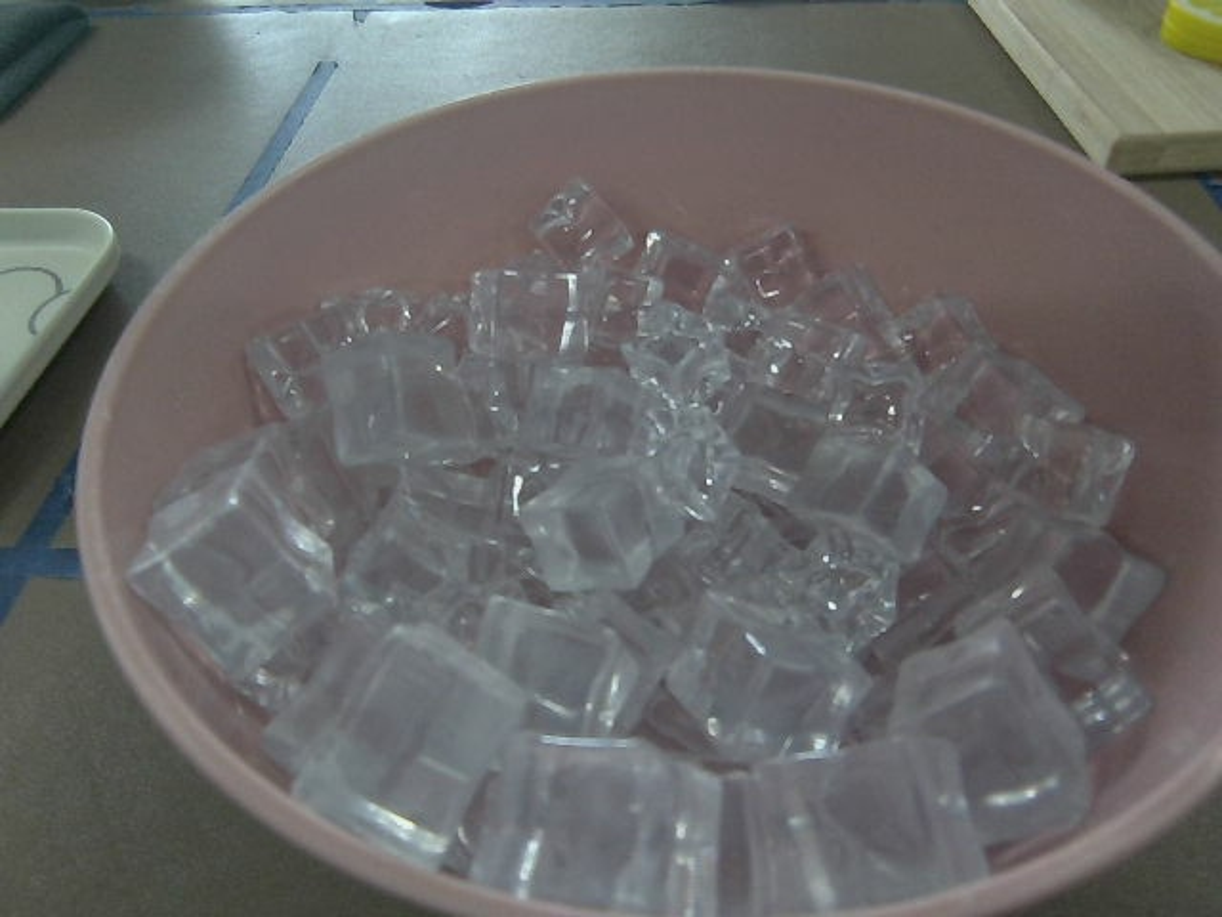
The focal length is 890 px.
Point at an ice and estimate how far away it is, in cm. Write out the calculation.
Position in the image: (863, 826)
Opposite edges: (748, 847), (966, 806)
Span in pixels = √((966 - 748)² + (847 - 806)²) = 222 px
Physical span ≈ 3.0 cm
Distance = focal length × physical span / span in pixels = 890 × 3.0 / 222 = 12.0 cm
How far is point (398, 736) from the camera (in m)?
0.129
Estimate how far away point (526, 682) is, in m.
0.149
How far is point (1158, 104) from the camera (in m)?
0.365
